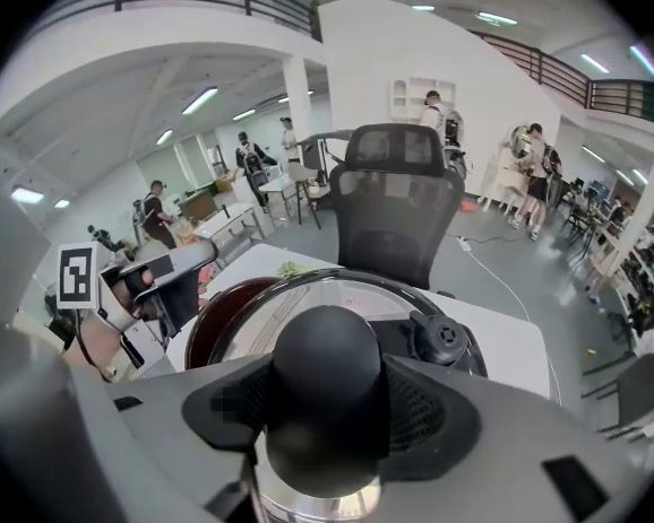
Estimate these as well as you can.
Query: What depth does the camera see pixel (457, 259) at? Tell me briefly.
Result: Roughly 1.51 m from the viewpoint.
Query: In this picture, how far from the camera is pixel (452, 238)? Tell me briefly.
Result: Around 1.75 m.
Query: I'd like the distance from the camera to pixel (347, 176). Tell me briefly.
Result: Estimated at 0.65 m.
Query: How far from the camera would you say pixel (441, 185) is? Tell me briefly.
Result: Roughly 0.51 m from the viewpoint.
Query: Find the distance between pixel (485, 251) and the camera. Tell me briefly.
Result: Around 1.52 m.
